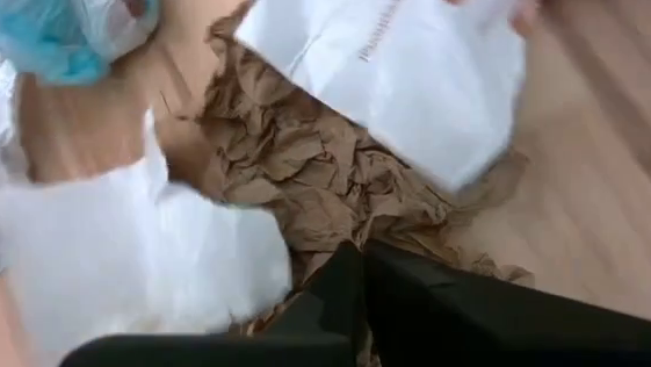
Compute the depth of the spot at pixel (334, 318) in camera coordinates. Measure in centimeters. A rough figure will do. 6
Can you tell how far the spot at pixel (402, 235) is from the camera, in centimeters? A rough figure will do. 12
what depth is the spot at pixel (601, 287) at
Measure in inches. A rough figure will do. 4
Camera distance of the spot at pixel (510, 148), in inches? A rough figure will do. 5
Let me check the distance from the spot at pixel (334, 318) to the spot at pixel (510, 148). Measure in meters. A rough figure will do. 0.08
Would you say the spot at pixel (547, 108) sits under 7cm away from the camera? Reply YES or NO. NO.
